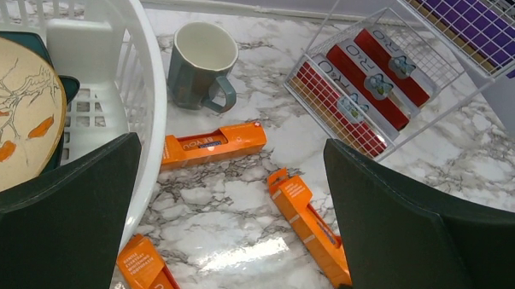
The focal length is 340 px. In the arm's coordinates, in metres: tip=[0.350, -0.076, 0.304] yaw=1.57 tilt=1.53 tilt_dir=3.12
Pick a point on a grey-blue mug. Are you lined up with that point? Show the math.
Grey-blue mug: at (204, 53)
Where the gripper would land, going straight down: (157, 264)
Offset right in the image ≈ 0.016 m
Offset up in the image ≈ 0.245 m
Image right, in the arm's axes = (cos(yaw), sin(yaw)) = (cos(1.57), sin(1.57)) = (0.001, 1.000)
Image up, in the arm's axes = (-sin(yaw), cos(yaw)) = (-1.000, 0.001)
Move = offset right × image right + offset up × image up = 0.016 × (0.001, 1.000) + 0.245 × (-1.000, 0.001) = (-0.245, 0.016) m
New position = tip + move = (0.350, -0.076) + (-0.245, 0.016) = (0.105, -0.060) m
Length of the move = √((-0.245)² + 0.016²) = 0.246 m
Lined up (within 0.02 m)? 0.246 ≥ 0.02, so no
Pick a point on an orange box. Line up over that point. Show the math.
Orange box: at (291, 196)
Where the gripper would land, going straight down: (157, 264)
Offset right in the image ≈ 0.155 m
Offset up in the image ≈ 0.089 m
Image right, in the arm's axes = (cos(yaw), sin(yaw)) = (cos(1.57), sin(1.57)) = (0.001, 1.000)
Image up, in the arm's axes = (-sin(yaw), cos(yaw)) = (-1.000, 0.001)
Move = offset right × image right + offset up × image up = 0.155 × (0.001, 1.000) + 0.089 × (-1.000, 0.001) = (-0.089, 0.155) m
New position = tip + move = (0.350, -0.076) + (-0.089, 0.155) = (0.261, 0.079) m
Length of the move = √((-0.089)² + 0.155²) = 0.179 m
Lined up already (within 0.02 m)? 0.179 ≥ 0.02, so no
